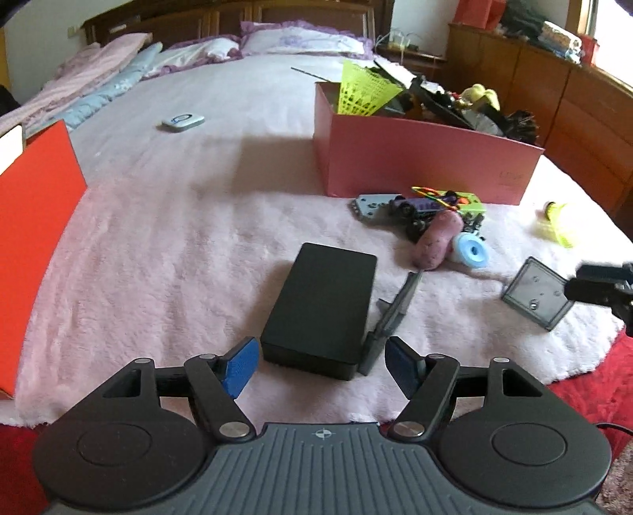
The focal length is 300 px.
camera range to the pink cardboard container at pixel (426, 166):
29.0 centimeters.
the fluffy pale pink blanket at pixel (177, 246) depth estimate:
24.5 centimeters.
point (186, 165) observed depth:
34.8 centimeters.
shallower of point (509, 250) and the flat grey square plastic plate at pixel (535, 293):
The flat grey square plastic plate at pixel (535, 293).
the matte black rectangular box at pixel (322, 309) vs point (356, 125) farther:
Point (356, 125).
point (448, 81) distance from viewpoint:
167.1 centimeters.
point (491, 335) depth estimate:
20.3 centimeters.
